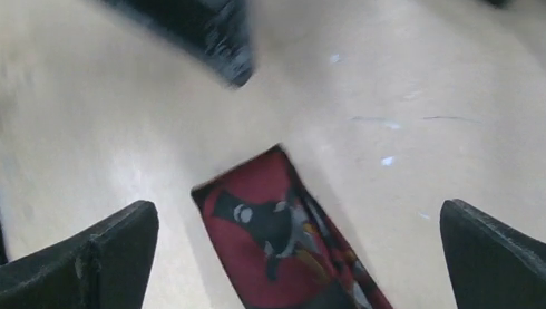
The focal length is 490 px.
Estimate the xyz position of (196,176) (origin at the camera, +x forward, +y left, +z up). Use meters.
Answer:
(0.291, 0.045, -0.013)

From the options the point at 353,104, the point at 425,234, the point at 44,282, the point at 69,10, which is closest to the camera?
the point at 44,282

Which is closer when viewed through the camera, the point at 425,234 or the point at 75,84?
the point at 425,234

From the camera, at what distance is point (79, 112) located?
1.023 ft

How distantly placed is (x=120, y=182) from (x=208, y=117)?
6.6 centimetres

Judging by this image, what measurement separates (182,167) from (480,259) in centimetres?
20.8

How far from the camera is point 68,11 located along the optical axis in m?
0.329

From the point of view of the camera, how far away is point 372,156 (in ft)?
0.906

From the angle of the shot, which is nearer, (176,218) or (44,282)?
(44,282)

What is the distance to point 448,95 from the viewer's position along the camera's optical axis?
277mm

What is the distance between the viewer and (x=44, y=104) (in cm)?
31.7

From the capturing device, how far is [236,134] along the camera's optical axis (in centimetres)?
29.2

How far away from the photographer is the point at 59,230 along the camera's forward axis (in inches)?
11.70

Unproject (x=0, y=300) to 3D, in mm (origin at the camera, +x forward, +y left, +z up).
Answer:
(77, 42, -23)

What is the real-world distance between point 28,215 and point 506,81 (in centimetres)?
29.7

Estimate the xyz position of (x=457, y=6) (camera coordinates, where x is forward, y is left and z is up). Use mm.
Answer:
(287, -112, 90)

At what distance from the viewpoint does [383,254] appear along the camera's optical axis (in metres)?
0.263

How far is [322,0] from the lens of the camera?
11.88 inches

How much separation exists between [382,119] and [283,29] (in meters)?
0.084

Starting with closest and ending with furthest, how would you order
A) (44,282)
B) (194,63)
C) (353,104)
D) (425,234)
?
(44,282), (425,234), (353,104), (194,63)

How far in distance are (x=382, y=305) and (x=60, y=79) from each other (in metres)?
0.242

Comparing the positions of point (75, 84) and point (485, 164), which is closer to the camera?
point (485, 164)
